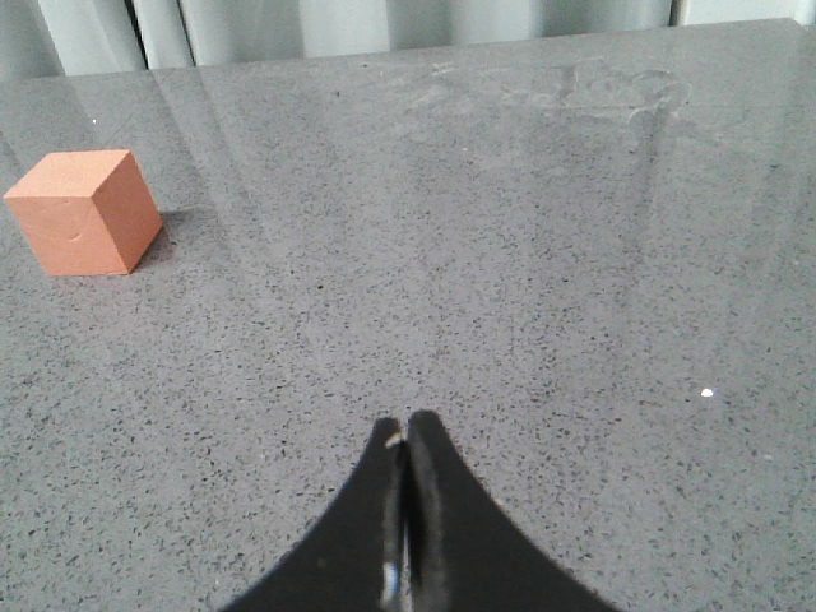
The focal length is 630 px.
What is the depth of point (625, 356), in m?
0.32
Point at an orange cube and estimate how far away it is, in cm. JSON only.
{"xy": [84, 209], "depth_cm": 38.8}
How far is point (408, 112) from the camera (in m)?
0.57
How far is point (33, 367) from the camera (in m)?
0.36
